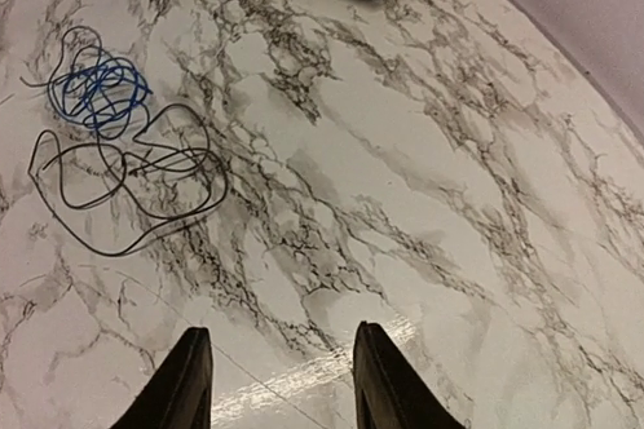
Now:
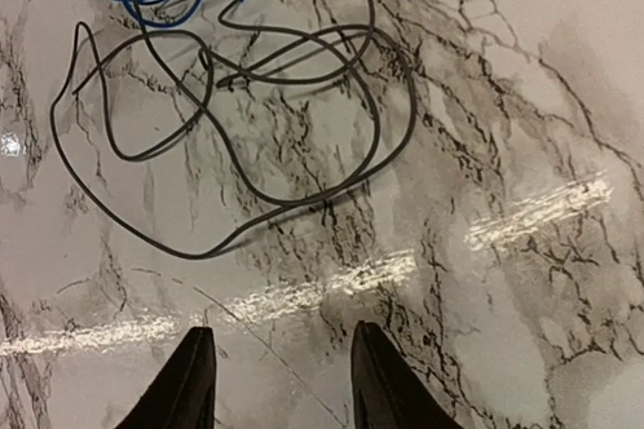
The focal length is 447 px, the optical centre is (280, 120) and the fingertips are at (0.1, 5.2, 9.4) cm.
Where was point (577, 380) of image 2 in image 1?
[317, 302]
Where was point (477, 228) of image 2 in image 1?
[257, 235]
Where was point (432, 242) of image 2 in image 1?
[236, 241]
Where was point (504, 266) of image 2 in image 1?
[271, 251]
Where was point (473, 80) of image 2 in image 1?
[254, 174]
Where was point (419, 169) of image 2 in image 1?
[229, 211]
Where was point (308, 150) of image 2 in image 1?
[176, 204]
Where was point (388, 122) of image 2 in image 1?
[214, 191]
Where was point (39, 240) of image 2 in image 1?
[6, 256]
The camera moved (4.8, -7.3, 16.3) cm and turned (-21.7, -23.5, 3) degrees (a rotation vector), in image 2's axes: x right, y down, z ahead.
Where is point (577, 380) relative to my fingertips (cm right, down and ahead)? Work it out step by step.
In image 1: (317, 302)
Lens distortion: too large to triangulate
Depth ~ 10.2 cm
Right of the camera ~ 9.3 cm
Down from the camera ~ 8.2 cm
Offset = (right, down, depth) - fingertips = (9.3, 8.2, 10.2) - (0.1, 5.2, 9.4) = (9.2, 3.0, 0.8) cm
Would closing now pinch that exact spot? no
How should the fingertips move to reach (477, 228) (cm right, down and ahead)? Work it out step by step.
In image 1: (257, 235)
Lens distortion: noticeable, but triangulation still works here
Corrected for the turn = (257, 235) rotated by (21.7, 23.5, -3) degrees = (450, 58)
Parallax in y = 58 - 228 = -170 px
Pixels from centre = 58 - 120 = -62 px
Depth = (focal length * move down - pixels from centre * move ahead) / parallax = (447 * (-7.3) - (-62) * 16.3) / (-170) = (-3263.1 - (-1010.6)) / (-170) = -2252.5 / (-170) = 13.2 cm
Right of the camera ~ 6.4 cm
Down from the camera ~ 3.5 cm
Offset = (right, down, depth) - fingertips = (6.4, 3.5, 13.2) - (0.1, 5.2, 9.4) = (6.3, -1.7, 3.8) cm
Would closing now pinch that exact spot? no
